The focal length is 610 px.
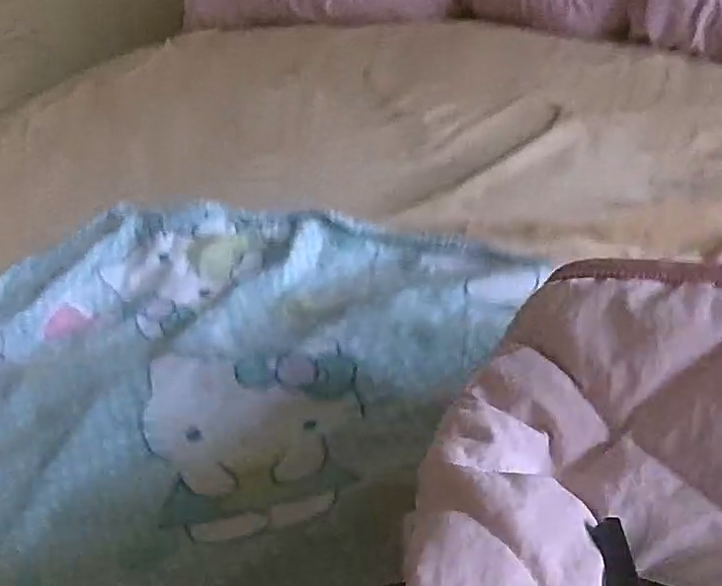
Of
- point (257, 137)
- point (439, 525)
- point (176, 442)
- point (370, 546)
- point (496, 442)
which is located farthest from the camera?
point (257, 137)

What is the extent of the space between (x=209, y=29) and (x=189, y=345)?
1053mm

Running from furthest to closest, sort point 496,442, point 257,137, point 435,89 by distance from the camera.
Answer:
point 435,89
point 257,137
point 496,442

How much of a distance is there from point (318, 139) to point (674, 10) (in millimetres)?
723

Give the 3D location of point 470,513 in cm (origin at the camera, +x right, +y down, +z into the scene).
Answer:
(1.7, 3.5, 9.2)

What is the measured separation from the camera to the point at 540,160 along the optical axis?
0.465 metres

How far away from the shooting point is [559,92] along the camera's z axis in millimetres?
652

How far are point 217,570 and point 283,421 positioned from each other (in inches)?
2.74

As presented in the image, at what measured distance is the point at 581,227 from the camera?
365mm

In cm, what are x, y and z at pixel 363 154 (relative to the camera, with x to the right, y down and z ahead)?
(-0.1, -11.5, 49.8)

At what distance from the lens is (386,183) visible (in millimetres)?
443

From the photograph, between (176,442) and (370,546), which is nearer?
(370,546)

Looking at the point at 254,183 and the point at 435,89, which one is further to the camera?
the point at 435,89

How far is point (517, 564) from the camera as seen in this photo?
80 millimetres

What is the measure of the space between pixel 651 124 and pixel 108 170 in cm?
53.4

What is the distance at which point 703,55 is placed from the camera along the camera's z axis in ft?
2.900

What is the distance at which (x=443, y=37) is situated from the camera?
938 millimetres

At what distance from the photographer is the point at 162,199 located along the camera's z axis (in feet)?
1.523

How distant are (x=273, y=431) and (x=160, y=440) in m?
0.049

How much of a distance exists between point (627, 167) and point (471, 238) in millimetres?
199

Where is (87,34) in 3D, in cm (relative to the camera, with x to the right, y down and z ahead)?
(-104.6, -95.9, 193.0)

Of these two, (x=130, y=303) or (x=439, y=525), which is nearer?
(x=439, y=525)

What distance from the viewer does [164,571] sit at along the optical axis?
18.9cm
